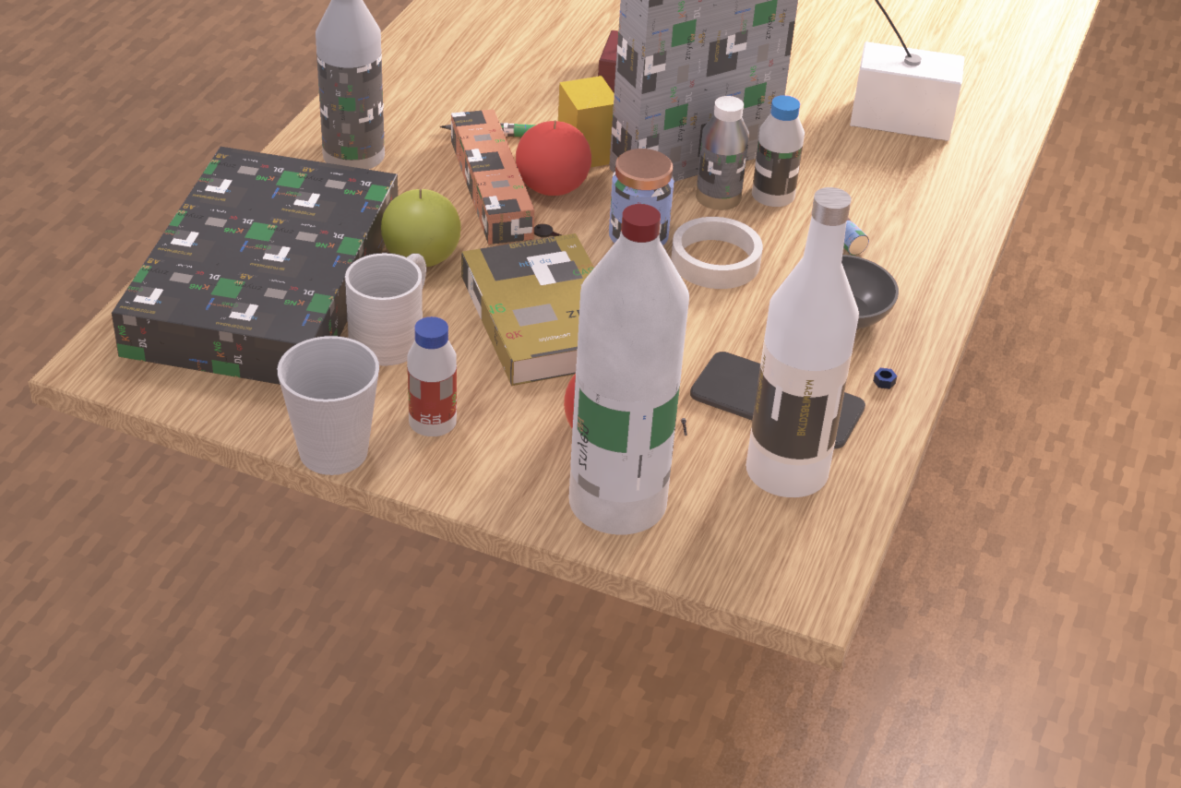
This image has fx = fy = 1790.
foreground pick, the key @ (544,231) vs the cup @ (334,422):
The cup
